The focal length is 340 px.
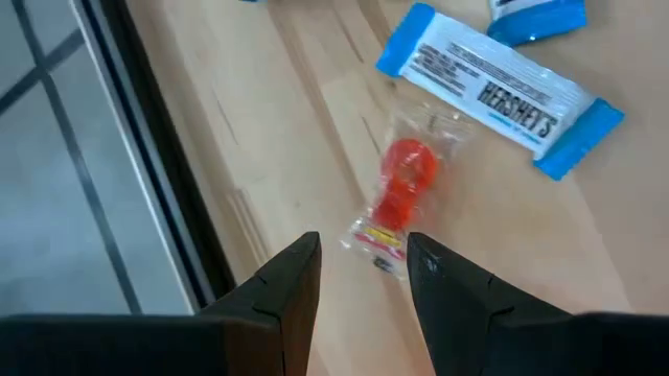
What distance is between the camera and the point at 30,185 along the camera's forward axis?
5.375ft

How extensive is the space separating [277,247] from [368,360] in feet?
0.258

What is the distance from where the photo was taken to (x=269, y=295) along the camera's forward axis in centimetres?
6.6

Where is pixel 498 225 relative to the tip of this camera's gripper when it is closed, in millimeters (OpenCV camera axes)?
(62, -4, 42)

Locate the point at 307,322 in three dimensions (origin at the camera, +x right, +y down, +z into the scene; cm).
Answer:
(-0.7, 3.2, 8.3)

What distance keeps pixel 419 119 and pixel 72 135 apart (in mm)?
1820

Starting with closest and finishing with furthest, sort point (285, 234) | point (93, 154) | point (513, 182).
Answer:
point (513, 182) < point (285, 234) < point (93, 154)

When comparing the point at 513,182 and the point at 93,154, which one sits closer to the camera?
the point at 513,182

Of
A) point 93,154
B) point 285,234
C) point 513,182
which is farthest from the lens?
point 93,154

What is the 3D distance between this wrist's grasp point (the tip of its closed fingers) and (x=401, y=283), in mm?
70

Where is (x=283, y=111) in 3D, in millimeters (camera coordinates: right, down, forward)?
(-28, -43, 183)

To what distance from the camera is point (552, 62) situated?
137mm

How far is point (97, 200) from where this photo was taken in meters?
1.482

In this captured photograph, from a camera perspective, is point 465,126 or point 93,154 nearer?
point 465,126

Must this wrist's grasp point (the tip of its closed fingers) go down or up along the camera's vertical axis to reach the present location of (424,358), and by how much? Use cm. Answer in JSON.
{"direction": "down", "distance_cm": 6.5}

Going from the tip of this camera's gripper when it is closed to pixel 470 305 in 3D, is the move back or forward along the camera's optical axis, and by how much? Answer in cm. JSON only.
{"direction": "back", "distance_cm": 4.3}

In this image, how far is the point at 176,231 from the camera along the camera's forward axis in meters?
0.200

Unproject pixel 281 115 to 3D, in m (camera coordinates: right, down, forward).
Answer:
(-0.030, -0.041, 0.183)

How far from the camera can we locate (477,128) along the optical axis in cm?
14.9

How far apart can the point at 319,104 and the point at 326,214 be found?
5.7 cm

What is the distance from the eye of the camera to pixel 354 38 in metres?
0.165

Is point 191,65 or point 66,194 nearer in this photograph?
point 191,65

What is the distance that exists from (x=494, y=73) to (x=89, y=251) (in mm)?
1871

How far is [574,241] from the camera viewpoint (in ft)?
0.464

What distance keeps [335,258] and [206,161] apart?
9.7 centimetres

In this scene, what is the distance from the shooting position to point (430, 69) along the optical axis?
14.6cm

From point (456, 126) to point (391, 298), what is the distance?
0.090 m
